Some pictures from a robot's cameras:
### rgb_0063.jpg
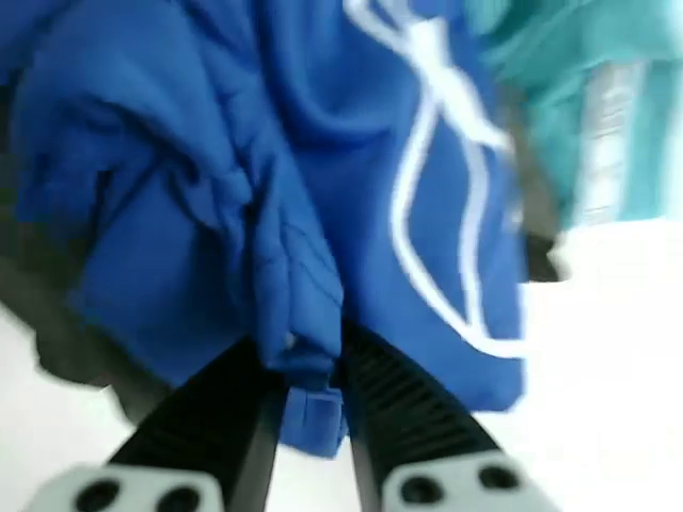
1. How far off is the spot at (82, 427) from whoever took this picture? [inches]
8.1 inches
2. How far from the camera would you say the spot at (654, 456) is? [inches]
8.4 inches
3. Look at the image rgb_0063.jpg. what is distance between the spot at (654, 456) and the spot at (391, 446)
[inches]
7.6 inches
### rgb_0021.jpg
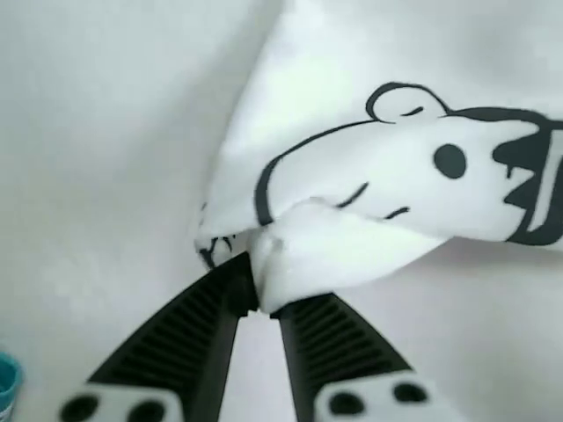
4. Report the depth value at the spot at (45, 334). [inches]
8.1 inches
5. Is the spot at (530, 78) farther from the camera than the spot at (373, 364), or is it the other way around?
the spot at (530, 78)
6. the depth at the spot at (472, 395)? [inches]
7.8 inches
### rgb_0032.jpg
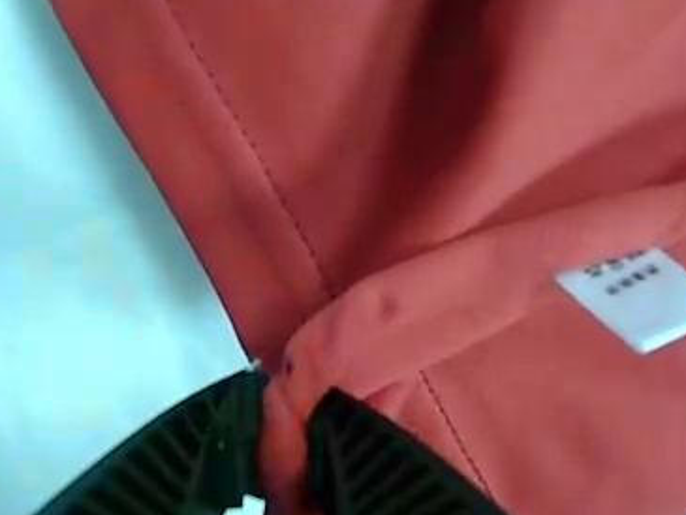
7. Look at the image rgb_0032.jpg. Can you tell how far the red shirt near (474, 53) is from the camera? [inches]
5.7 inches
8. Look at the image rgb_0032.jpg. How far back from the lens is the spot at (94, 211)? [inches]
5.9 inches
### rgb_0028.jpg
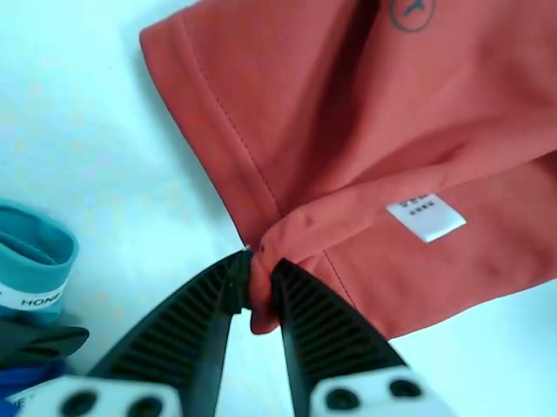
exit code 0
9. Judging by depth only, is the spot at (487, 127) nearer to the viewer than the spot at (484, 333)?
yes
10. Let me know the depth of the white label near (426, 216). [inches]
5.8 inches
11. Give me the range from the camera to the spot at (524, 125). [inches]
5.8 inches
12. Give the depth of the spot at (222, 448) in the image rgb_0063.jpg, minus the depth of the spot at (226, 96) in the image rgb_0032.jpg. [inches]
-2.3 inches
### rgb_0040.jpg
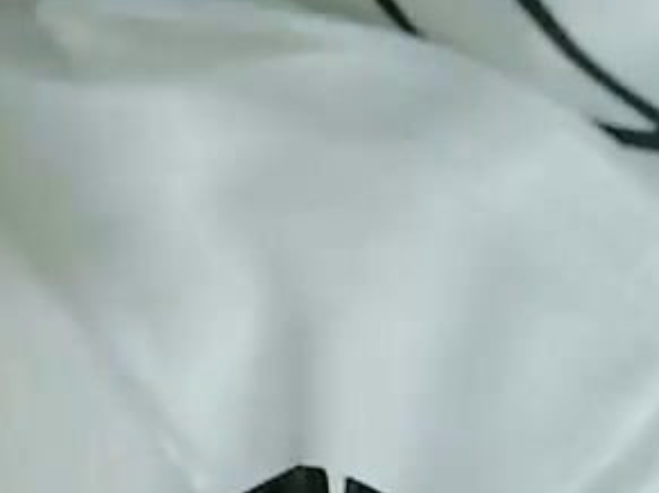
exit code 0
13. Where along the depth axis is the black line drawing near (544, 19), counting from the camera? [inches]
6.4 inches
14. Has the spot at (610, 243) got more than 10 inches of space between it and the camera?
no
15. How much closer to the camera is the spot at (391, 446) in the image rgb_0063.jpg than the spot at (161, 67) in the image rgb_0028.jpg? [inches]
1.9 inches
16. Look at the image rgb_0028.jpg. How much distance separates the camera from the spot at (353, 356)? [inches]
3.4 inches
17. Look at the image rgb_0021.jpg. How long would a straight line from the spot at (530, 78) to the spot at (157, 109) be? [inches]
5.8 inches
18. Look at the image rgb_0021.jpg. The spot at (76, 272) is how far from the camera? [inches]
7.8 inches
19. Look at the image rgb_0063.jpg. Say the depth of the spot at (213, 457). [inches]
3.2 inches
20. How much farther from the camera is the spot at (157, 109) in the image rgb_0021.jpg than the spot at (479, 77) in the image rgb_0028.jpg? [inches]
1.2 inches
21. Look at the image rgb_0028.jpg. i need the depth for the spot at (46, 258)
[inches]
6.2 inches
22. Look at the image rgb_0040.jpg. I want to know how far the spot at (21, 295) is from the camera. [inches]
7.3 inches
